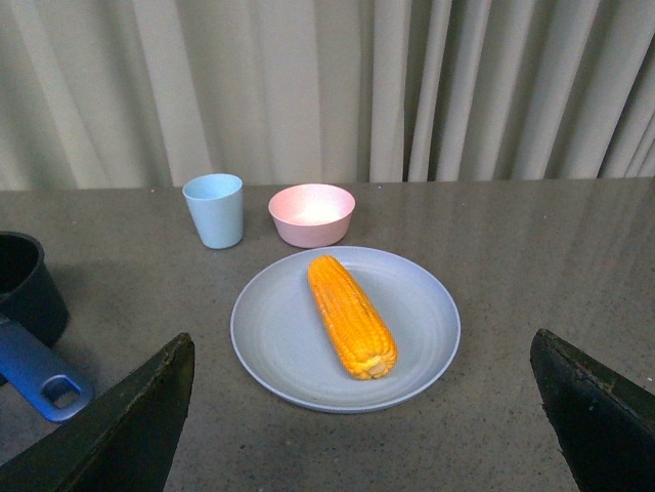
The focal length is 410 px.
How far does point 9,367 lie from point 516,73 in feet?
2.333

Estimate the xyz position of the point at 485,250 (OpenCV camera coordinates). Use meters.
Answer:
(0.210, 0.000, 0.540)

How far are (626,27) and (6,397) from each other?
2.849 ft

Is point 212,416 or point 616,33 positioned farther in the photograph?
point 616,33

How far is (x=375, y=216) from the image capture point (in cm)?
61.6

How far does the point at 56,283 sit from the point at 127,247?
95mm

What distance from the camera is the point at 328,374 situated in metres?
0.369

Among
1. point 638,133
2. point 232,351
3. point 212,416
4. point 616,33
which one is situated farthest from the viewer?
point 638,133

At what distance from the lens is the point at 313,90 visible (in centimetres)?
61.9

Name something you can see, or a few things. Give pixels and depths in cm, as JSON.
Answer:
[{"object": "plate", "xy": [286, 354], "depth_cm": 38.8}, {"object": "corn", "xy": [351, 317], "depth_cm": 37.0}]

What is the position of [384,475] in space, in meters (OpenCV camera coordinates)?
(0.042, 0.165, 0.298)

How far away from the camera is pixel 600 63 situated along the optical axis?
2.041 ft

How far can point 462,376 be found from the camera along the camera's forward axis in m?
0.370

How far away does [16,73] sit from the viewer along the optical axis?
635 mm

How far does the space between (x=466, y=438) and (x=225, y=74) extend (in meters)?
0.604

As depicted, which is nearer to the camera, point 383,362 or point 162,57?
point 383,362

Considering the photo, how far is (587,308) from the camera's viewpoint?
44.6 centimetres

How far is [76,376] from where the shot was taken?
268mm
